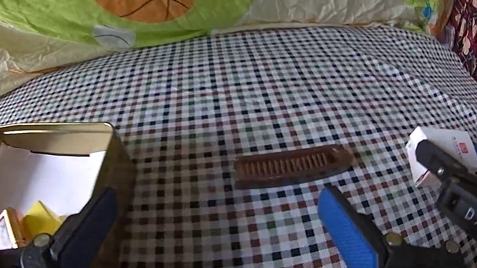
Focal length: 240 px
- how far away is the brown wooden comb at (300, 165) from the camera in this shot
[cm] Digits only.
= 18.3
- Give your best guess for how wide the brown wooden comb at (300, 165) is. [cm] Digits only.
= 2.8
